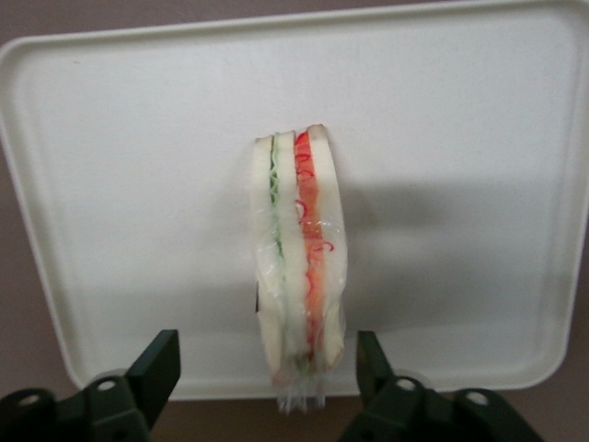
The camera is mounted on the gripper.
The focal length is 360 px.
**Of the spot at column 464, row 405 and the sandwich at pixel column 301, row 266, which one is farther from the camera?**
The sandwich at pixel column 301, row 266.

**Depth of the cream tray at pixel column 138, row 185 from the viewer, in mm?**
Around 247 mm.

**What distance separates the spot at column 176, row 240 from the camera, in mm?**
Around 257 mm.

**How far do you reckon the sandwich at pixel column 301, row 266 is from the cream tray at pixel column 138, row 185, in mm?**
Around 139 mm.

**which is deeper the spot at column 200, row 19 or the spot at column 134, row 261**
The spot at column 134, row 261.

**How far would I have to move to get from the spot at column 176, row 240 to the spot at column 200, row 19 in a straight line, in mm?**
Around 146 mm.

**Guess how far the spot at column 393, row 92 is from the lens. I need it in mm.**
Around 225 mm.

